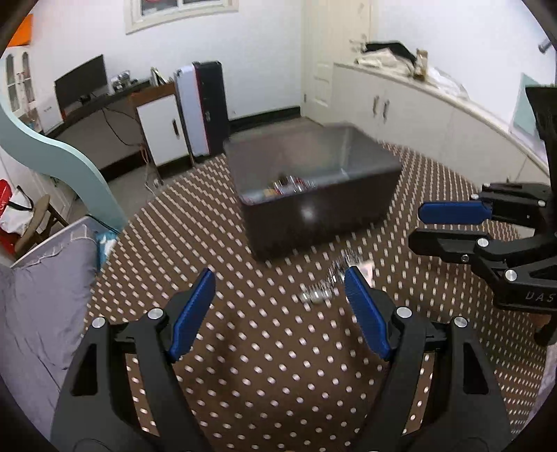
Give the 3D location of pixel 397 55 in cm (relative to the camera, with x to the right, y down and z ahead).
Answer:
(67.9, -91.8, 84.2)

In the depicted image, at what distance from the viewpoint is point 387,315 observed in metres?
0.07

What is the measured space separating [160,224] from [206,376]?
16.3 cm

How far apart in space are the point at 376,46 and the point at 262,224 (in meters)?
1.44

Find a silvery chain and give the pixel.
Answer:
[324,289]

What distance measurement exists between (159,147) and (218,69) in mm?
675

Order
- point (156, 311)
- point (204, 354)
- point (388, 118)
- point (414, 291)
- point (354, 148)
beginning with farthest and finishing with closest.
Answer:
1. point (388, 118)
2. point (354, 148)
3. point (414, 291)
4. point (204, 354)
5. point (156, 311)

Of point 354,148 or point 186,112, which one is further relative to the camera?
point 186,112

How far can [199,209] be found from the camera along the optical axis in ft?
0.74

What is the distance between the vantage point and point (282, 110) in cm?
221.9

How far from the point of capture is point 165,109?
1.12 metres

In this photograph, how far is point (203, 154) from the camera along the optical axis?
1.57 meters

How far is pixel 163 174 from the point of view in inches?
59.76

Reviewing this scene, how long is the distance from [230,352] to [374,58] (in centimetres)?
146.9

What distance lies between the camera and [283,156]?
22.4 cm

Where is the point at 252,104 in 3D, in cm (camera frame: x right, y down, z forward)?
(-28.6, -115.2, 203.2)

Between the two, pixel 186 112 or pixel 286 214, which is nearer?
pixel 286 214

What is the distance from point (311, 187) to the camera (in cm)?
14.0
